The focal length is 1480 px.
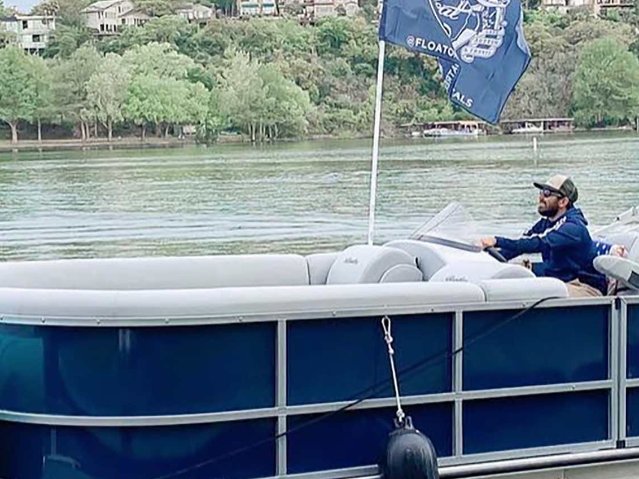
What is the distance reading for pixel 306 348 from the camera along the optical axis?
730cm

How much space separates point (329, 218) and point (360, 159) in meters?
40.4

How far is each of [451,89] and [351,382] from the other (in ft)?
9.70

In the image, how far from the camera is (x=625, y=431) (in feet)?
26.4

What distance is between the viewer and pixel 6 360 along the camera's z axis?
7106 millimetres

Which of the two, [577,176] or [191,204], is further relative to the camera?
[577,176]

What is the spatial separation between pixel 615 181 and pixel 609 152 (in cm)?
2729

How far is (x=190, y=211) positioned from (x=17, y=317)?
107 ft

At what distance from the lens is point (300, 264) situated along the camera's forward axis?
30.1 ft

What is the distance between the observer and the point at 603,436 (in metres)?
8.01

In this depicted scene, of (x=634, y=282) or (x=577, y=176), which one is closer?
(x=634, y=282)

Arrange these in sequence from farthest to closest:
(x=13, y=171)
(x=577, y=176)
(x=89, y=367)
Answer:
(x=13, y=171)
(x=577, y=176)
(x=89, y=367)

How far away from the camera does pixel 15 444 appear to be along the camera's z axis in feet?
23.4

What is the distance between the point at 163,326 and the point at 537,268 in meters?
2.69

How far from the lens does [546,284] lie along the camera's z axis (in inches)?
310

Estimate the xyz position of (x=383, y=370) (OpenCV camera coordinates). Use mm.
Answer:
(322, 665, 7485)

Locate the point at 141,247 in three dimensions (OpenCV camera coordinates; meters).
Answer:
(-3.42, 0.16, 28.95)

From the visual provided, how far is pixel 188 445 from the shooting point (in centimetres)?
711

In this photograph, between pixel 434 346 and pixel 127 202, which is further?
pixel 127 202

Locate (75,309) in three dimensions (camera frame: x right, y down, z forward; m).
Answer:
(-1.12, 0.33, 6.92)

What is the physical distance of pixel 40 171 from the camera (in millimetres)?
68246

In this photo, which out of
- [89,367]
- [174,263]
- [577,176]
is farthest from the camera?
[577,176]

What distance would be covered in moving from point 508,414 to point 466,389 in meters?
0.31
